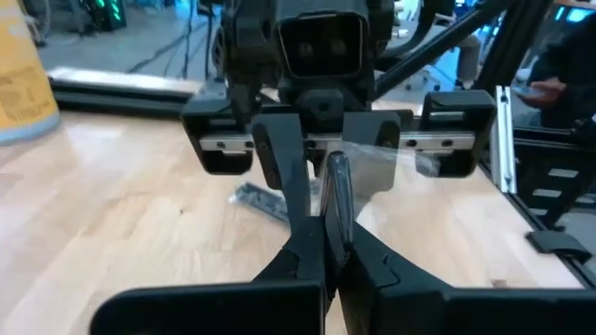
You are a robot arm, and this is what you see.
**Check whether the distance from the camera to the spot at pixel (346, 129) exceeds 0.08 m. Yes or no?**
yes

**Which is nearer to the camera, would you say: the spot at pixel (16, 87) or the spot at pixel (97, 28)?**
the spot at pixel (16, 87)

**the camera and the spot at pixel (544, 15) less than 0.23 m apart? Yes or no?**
no

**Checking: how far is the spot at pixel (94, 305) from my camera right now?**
0.215 m

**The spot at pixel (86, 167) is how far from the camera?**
0.346 m

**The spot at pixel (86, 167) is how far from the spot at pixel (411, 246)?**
0.369 m

